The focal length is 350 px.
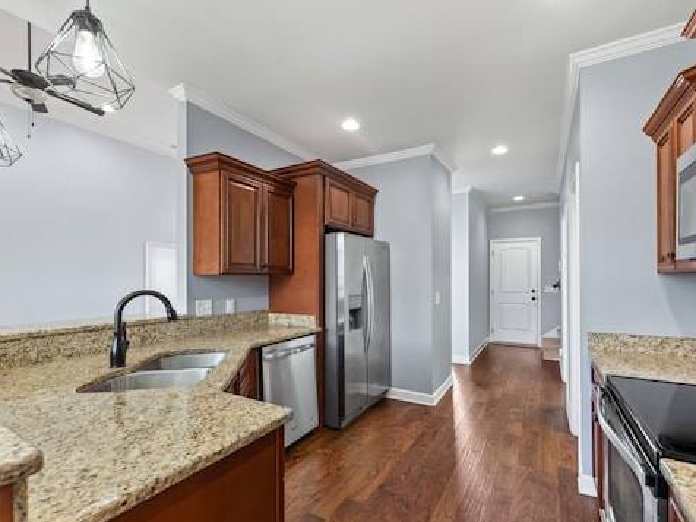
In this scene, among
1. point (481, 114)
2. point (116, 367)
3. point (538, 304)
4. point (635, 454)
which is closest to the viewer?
point (635, 454)

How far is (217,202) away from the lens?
105 inches

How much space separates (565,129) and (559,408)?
2704 mm

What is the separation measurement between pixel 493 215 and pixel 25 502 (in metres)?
7.38

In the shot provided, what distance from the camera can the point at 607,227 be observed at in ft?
6.69

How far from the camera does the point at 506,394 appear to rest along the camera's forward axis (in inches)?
151

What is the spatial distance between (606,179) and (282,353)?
7.93ft

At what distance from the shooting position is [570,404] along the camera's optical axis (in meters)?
2.89

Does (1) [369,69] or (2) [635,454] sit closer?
(2) [635,454]

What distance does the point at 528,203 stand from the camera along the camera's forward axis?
6475 millimetres

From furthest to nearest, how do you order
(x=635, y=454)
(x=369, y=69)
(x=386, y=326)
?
(x=386, y=326) > (x=369, y=69) > (x=635, y=454)

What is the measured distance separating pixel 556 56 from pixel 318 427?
3298mm

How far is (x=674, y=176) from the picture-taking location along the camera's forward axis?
1625 mm

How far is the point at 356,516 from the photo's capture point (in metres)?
1.93

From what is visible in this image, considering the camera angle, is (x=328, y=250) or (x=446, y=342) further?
(x=446, y=342)

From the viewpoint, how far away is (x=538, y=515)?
6.12 ft

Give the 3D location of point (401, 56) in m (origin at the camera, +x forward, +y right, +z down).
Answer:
(2.30, 0.36, -1.32)

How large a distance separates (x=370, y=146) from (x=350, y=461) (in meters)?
2.97

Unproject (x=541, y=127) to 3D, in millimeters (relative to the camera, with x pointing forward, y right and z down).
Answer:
(3257, 1846, -1252)

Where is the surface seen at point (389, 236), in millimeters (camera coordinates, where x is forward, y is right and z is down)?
(3947, 489, -271)

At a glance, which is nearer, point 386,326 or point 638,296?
point 638,296

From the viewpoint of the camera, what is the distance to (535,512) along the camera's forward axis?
1.89m

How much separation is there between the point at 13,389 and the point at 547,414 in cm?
379
